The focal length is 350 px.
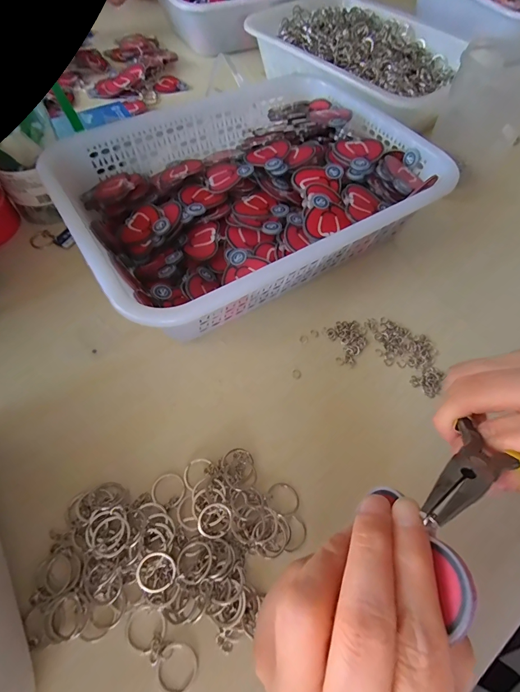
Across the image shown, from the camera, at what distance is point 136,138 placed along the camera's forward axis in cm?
38.2

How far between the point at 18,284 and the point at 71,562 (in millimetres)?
270

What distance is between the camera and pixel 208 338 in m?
0.329

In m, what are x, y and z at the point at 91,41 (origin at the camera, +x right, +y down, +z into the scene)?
(-0.322, -0.583, 0.669)

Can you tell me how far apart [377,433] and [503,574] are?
0.394 ft

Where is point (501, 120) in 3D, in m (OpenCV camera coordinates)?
(0.294, -0.274, 0.423)

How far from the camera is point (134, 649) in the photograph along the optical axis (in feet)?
0.698

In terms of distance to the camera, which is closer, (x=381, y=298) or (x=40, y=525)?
(x=40, y=525)

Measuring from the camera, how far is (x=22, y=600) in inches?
8.61

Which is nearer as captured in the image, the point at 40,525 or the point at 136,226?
the point at 40,525

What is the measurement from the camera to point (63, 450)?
27.4cm

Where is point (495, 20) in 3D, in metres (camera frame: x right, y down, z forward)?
(0.412, -0.570, 0.611)

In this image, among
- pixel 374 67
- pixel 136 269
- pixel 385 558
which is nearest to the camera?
pixel 385 558

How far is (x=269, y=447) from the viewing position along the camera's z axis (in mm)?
279

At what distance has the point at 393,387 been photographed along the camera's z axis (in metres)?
0.311

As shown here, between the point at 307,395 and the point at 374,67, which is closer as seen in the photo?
the point at 307,395

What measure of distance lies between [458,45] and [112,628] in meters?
0.806

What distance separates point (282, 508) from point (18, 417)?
223 millimetres

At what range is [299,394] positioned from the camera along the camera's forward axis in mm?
305

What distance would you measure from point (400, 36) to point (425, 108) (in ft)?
0.830

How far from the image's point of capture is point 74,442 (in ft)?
0.912

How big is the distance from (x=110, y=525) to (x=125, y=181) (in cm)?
32.7

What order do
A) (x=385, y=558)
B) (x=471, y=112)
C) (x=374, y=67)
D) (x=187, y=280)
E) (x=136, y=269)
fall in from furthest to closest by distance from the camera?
(x=374, y=67)
(x=471, y=112)
(x=136, y=269)
(x=187, y=280)
(x=385, y=558)
